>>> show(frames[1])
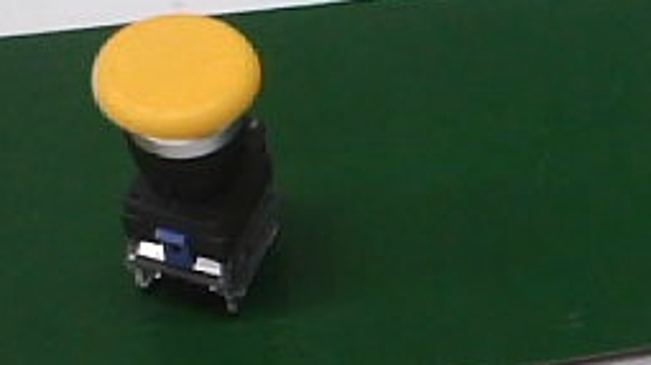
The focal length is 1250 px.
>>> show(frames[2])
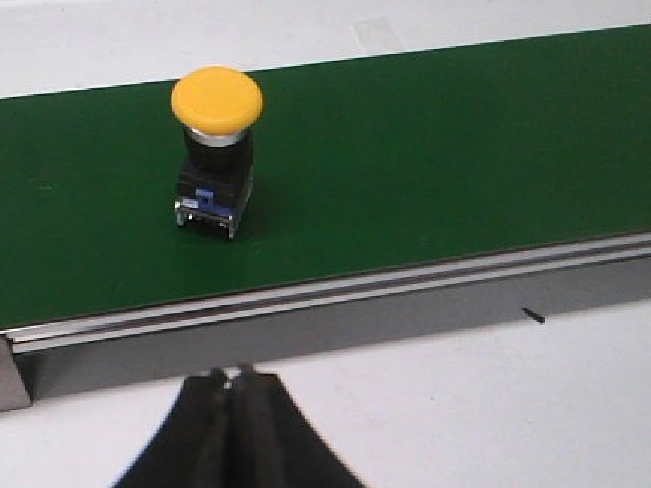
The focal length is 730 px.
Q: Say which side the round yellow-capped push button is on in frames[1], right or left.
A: Left
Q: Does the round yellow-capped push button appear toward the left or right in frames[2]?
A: Left
